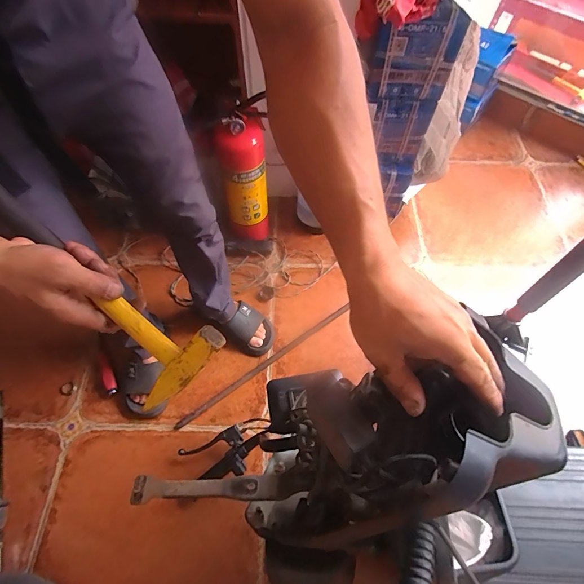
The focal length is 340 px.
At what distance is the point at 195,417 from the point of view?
87.1 cm

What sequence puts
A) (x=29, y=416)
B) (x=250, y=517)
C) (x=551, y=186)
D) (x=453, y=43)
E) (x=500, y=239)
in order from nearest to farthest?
(x=250, y=517), (x=453, y=43), (x=29, y=416), (x=500, y=239), (x=551, y=186)

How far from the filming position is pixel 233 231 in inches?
43.63

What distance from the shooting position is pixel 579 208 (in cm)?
121.8

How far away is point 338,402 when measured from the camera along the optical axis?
0.30 meters

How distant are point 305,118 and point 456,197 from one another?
1.20m

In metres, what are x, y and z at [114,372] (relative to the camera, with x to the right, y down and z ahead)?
(-0.460, 0.208, 0.893)

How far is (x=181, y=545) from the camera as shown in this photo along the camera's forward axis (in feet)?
2.52

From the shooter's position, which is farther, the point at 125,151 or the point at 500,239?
the point at 500,239

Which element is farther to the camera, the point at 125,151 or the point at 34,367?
the point at 34,367

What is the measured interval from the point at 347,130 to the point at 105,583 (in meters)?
0.97

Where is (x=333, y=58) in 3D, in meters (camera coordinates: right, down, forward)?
(0.030, -0.172, 0.253)

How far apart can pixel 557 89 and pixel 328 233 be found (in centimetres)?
192.7

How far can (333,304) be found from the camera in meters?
1.06

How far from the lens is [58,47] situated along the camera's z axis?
410 millimetres

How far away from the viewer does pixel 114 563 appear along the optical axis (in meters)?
0.74

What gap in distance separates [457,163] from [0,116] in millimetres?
1403

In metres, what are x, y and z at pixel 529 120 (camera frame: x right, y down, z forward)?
(0.943, -0.683, 1.369)

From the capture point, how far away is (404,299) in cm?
24.1

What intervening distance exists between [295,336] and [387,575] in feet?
1.89

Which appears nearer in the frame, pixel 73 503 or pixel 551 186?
pixel 73 503

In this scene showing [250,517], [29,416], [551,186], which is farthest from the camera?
[551,186]

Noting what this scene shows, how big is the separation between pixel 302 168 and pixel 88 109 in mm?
350
